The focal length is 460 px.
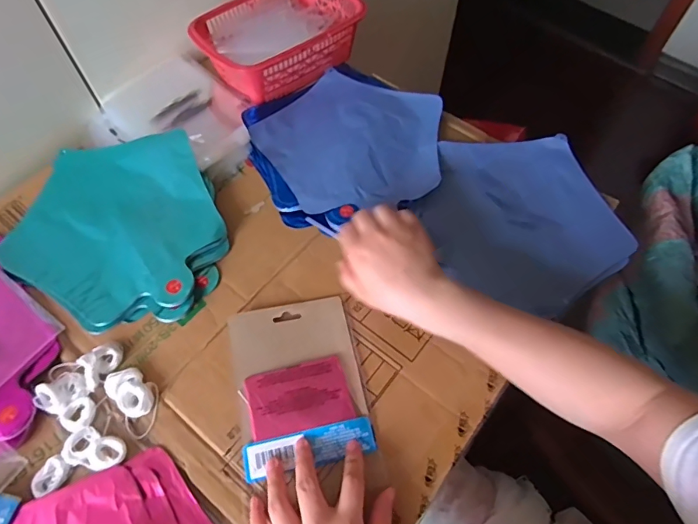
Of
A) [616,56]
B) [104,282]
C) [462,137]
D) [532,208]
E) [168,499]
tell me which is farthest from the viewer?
[616,56]

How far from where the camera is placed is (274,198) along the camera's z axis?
21.00 inches

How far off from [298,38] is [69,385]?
0.513 meters

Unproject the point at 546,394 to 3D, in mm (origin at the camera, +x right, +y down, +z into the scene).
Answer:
(166, 111, 389)

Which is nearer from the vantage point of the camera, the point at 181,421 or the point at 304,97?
the point at 181,421

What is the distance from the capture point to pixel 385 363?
1.480 feet

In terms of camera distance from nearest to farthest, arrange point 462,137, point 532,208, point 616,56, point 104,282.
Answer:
point 104,282, point 532,208, point 462,137, point 616,56

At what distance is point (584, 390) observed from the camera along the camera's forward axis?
1.207ft

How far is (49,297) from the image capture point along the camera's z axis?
0.481 m

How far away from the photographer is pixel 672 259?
0.555 meters

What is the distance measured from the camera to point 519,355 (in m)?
0.378

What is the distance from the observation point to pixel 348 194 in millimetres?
523

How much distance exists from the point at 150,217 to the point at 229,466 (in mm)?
275

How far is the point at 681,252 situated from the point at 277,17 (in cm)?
61.3

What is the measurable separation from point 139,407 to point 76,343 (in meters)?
0.106

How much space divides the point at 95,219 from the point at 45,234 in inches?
2.32

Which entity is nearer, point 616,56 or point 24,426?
point 24,426

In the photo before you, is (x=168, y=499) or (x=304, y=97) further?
(x=304, y=97)

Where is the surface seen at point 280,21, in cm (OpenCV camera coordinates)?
(-9.7, -34.1, 65.8)

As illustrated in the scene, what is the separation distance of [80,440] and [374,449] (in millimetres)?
255

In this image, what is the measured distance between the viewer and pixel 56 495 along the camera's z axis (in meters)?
0.383

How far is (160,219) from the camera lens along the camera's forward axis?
50.8cm

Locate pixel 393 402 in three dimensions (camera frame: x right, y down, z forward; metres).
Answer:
(0.042, 0.132, 0.433)
